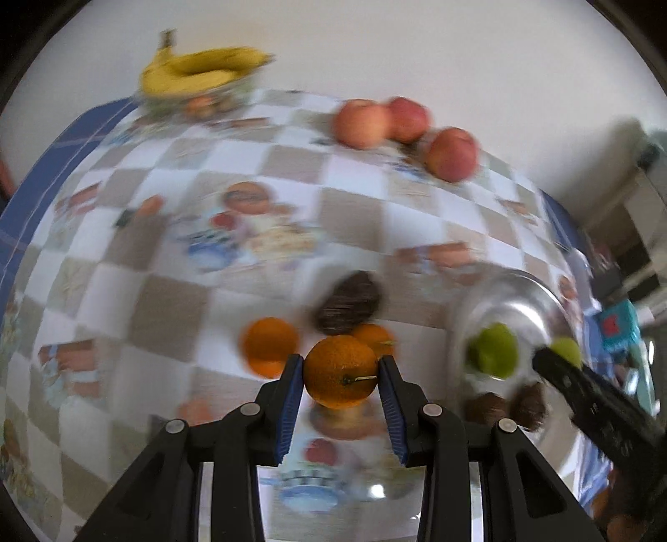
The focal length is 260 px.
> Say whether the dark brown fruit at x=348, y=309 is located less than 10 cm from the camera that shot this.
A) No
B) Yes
A
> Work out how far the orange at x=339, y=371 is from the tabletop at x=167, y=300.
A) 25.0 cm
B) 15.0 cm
B
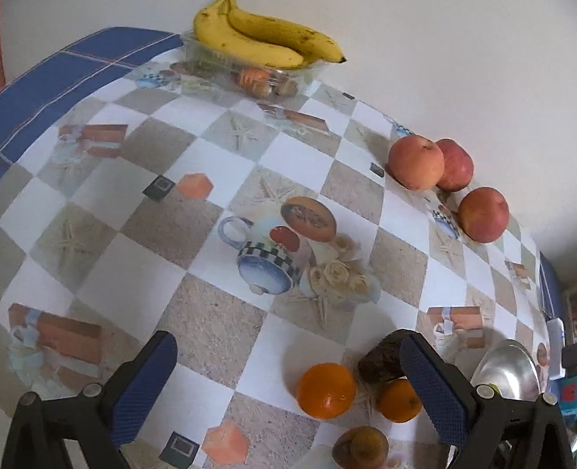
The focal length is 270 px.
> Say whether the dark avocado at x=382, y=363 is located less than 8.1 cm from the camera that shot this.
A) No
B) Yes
A
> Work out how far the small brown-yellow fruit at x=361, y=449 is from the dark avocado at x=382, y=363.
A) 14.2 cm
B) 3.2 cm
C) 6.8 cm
C
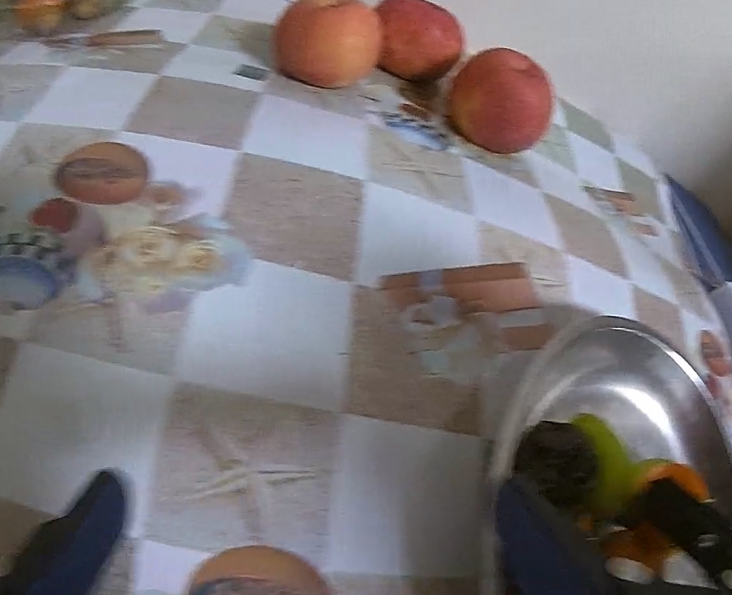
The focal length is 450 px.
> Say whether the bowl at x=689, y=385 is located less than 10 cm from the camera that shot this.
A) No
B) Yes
A
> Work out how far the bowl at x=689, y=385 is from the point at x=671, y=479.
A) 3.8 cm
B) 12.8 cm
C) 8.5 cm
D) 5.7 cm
B
